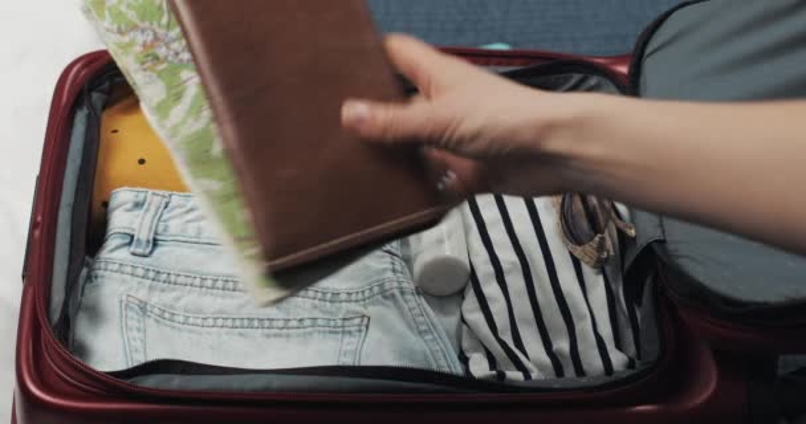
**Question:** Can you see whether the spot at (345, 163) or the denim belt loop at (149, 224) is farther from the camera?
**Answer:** The denim belt loop at (149, 224)

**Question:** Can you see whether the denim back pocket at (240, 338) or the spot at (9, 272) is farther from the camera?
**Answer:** The spot at (9, 272)

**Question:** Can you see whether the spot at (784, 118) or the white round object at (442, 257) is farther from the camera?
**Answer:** The white round object at (442, 257)

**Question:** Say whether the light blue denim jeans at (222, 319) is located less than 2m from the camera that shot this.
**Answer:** Yes

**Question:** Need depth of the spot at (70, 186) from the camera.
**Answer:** Around 75.8cm

